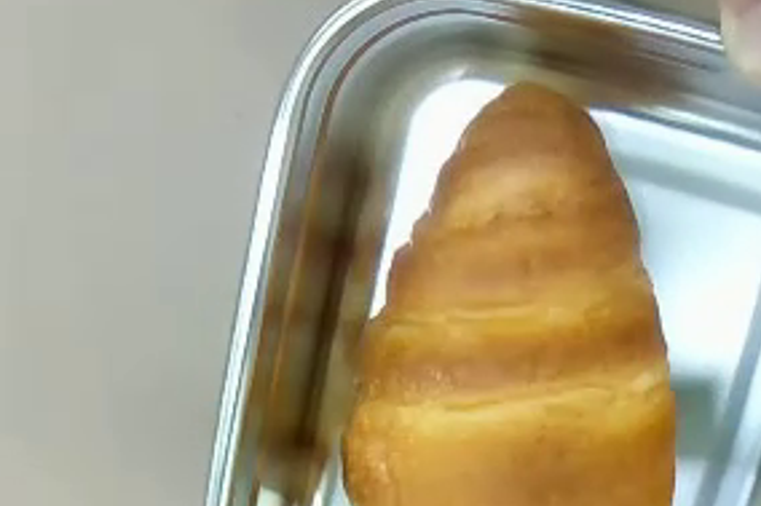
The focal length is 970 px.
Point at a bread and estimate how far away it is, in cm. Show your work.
Location: (510, 421)
Endpoints: (349, 418), (673, 418)
Size in pixels = 673 - 349 = 324 px
Real size ~ 6.2 cm
Distance = focal length * real size / size in pixels = 970 * 6.2 / 324 = 18.6 cm
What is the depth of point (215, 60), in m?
0.21
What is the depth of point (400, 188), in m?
0.21
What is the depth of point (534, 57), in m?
0.19
